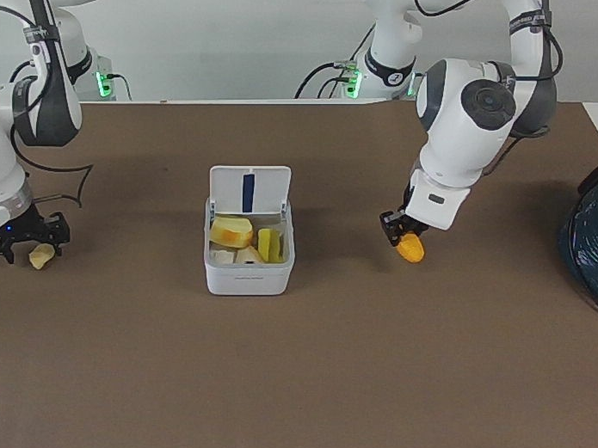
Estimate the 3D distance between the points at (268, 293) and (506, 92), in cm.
50.2
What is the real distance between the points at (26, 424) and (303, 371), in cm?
44.6
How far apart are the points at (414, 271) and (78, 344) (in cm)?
62.0
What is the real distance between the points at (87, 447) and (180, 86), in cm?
148.0
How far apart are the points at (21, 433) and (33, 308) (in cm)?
20.9
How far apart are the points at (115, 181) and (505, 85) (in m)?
0.74
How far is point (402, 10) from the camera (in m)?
1.16
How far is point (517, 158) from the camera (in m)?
1.16
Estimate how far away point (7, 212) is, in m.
0.79
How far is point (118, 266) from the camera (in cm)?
98.7
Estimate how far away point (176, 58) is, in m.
1.93
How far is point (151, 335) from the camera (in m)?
0.91
